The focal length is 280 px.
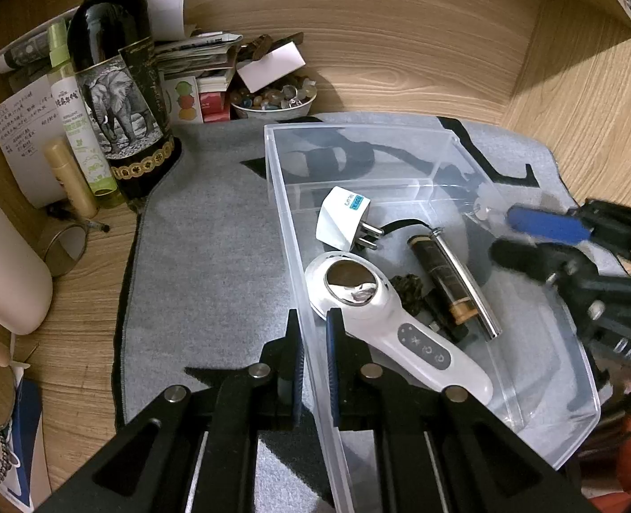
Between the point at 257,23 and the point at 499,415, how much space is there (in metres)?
0.48

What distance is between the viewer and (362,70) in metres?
0.34

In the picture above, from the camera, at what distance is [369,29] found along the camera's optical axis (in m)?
0.28

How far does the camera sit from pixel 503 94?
14.85 inches

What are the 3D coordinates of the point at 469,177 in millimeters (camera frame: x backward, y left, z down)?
(-196, -129, -65)

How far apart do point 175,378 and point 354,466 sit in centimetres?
12.6

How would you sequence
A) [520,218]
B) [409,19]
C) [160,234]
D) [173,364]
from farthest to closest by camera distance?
[409,19] > [160,234] > [173,364] > [520,218]

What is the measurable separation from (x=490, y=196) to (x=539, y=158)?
317 mm

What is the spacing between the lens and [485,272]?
0.21m

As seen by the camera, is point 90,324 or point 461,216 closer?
point 90,324

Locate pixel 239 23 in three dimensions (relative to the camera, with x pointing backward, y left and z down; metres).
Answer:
(-0.246, 0.099, -0.297)

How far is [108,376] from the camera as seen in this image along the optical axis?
5.81 inches

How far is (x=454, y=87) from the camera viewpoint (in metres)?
0.37

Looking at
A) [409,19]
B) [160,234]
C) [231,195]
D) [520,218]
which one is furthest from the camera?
[409,19]

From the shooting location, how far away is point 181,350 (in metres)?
0.16

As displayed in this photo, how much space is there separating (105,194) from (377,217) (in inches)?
11.17

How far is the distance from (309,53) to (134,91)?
0.26 metres

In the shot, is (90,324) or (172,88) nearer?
(90,324)

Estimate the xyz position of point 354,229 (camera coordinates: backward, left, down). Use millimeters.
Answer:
(-186, -26, -18)

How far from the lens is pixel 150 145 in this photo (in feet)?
0.61

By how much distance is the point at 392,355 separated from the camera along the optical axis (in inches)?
5.98

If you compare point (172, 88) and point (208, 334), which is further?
point (172, 88)

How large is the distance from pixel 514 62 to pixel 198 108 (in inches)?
21.57
